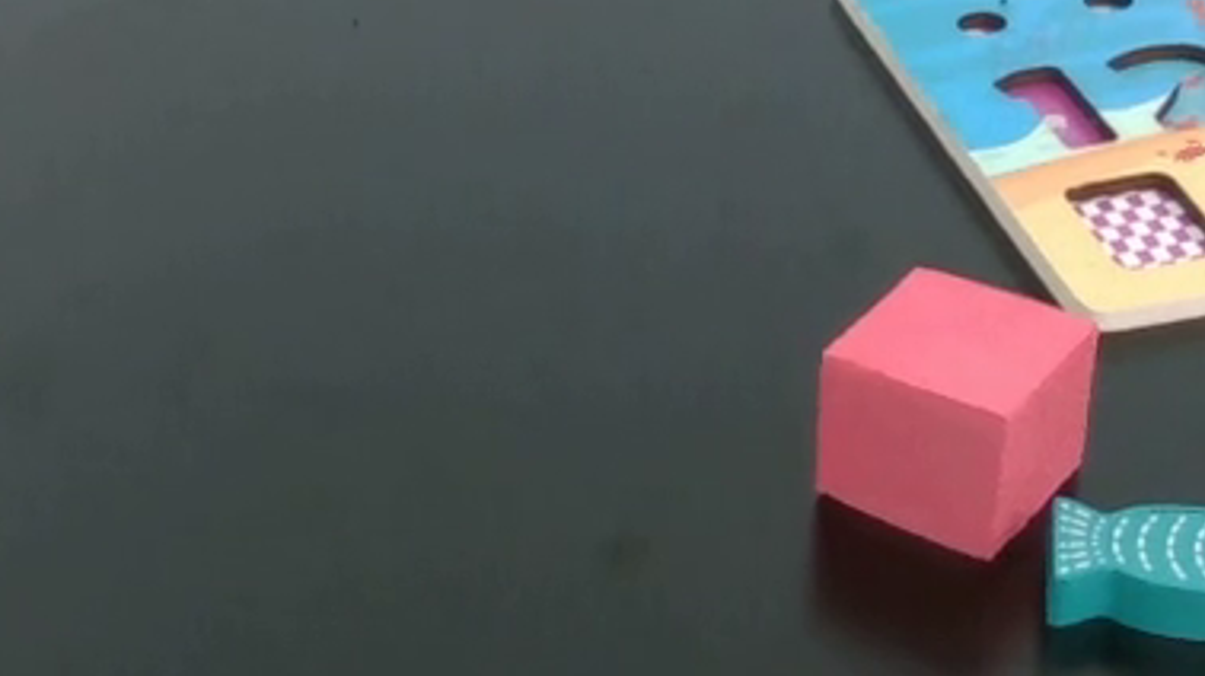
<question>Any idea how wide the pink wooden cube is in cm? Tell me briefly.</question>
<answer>My estimate is 4.7 centimeters.</answer>
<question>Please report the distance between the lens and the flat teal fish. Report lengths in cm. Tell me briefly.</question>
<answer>Maybe 30.0 centimeters.</answer>
